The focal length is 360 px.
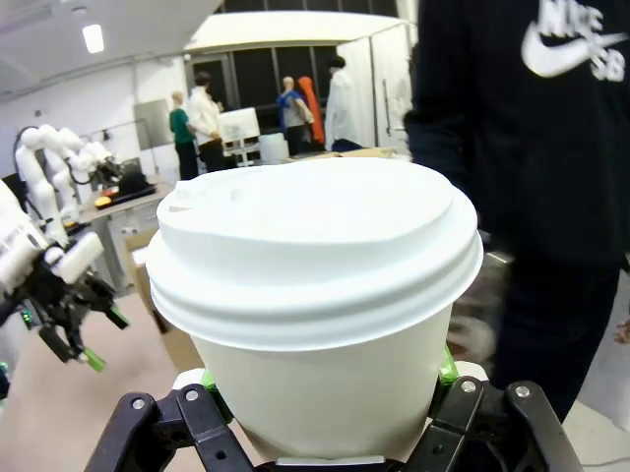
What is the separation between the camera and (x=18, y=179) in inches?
81.88

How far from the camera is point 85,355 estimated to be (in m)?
0.399

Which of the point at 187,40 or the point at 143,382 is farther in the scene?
the point at 187,40

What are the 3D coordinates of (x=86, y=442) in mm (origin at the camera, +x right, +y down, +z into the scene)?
(-335, 290, 394)

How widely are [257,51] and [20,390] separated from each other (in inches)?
269.08

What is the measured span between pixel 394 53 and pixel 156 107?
400.5cm

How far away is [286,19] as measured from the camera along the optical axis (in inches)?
229.47

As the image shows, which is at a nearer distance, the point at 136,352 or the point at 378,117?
the point at 136,352

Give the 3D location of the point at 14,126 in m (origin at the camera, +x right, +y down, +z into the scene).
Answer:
(-5.025, -1.977, 4.246)

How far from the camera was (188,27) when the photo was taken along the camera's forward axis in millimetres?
4135

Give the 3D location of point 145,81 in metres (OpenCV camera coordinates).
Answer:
(-2.930, -2.828, 5.308)

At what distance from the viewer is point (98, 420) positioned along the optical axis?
0.436 metres

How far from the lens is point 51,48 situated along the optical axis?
296.7cm

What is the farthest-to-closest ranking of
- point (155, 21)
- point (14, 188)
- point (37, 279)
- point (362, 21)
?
point (362, 21) → point (155, 21) → point (14, 188) → point (37, 279)

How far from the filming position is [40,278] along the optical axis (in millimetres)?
367

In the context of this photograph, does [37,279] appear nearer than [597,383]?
Yes

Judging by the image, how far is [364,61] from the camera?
476.3 cm

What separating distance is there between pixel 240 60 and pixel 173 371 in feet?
21.702

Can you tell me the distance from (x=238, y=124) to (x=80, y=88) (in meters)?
3.029

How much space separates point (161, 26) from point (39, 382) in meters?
4.767

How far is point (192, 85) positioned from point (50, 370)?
20.561 ft

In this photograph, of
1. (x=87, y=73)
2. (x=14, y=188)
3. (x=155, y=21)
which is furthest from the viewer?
(x=87, y=73)

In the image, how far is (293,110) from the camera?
5.399 m
